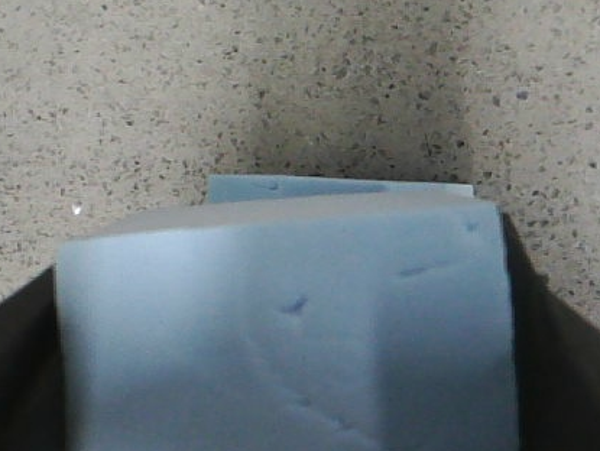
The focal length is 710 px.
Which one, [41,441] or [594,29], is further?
[594,29]

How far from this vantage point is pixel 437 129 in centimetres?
21.7

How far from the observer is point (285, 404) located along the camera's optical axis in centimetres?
9.3

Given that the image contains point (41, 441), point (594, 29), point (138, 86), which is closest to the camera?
point (41, 441)

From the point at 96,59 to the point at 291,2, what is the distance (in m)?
0.078

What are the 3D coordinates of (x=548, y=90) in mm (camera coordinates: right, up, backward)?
(73, 40, -206)

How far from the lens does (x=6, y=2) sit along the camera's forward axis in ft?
0.885

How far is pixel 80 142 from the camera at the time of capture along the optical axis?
0.260 m

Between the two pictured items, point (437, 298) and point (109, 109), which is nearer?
point (437, 298)

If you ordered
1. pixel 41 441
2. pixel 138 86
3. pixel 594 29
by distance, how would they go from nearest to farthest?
pixel 41 441
pixel 594 29
pixel 138 86

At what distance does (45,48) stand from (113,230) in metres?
0.190

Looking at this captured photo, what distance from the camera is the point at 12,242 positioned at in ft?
0.889

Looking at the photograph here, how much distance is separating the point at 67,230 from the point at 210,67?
8.1 cm

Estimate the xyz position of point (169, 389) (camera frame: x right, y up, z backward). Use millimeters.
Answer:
(-16, -20, -93)

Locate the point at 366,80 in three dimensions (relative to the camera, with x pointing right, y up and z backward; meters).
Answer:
(0.021, 0.046, -0.224)

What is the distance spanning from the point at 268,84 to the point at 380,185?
0.171 ft

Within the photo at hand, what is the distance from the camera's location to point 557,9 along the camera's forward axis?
0.668 feet

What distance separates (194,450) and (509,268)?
0.174 ft

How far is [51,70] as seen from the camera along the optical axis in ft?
0.865

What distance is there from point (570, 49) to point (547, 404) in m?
0.140

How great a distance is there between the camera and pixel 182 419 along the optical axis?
9.3 cm

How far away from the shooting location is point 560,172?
0.206 meters

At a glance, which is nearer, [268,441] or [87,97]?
[268,441]
